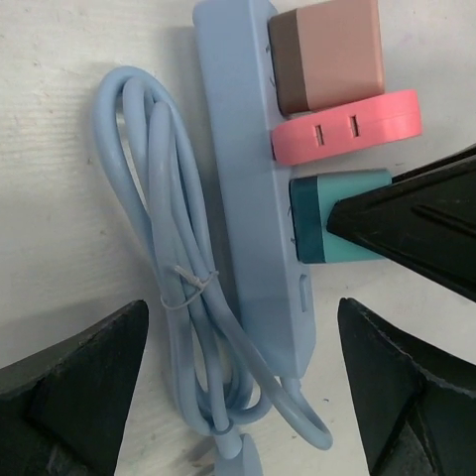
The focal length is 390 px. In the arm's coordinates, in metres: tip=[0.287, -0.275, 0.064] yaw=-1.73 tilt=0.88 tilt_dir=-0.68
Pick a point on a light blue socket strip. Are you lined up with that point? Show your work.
Light blue socket strip: pixel (231, 27)
Spot straight below the gripper: (210, 288)
Error right in the image ≈ 0.003 m
Error up in the image ≈ 0.107 m
Image right, in the arm's axes = (cos(yaw), sin(yaw)) = (cos(-1.73), sin(-1.73)) = (-0.159, -0.987)
Image up, in the arm's axes = (-sin(yaw), cos(yaw)) = (0.987, -0.159)
Move = error right · image right + error up · image up = 0.003 · (-0.159, -0.987) + 0.107 · (0.987, -0.159) = (0.105, -0.020) m
Goal = tip + move = (0.287, -0.275) + (0.105, -0.020) = (0.392, -0.295) m
Distance to move = √(0.105² + (-0.020)²) = 0.107 m
Lined up (within 0.02 m)? 0.107 ≥ 0.02, so no
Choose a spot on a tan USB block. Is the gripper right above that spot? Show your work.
Tan USB block: pixel (325, 45)
Spot straight below the gripper: (210, 288)
Error right in the image ≈ 0.033 m
Error up in the image ≈ 0.099 m
Image right, in the arm's axes = (cos(yaw), sin(yaw)) = (cos(-1.73), sin(-1.73)) = (-0.159, -0.987)
Image up, in the arm's axes = (-sin(yaw), cos(yaw)) = (0.987, -0.159)
Move = error right · image right + error up · image up = 0.033 · (-0.159, -0.987) + 0.099 · (0.987, -0.159) = (0.092, -0.048) m
Goal = tip + move = (0.287, -0.275) + (0.092, -0.048) = (0.379, -0.323) m
Distance to move = √(0.092² + (-0.048)²) = 0.104 m
Lined up (within 0.02 m)? 0.104 ≥ 0.02, so no
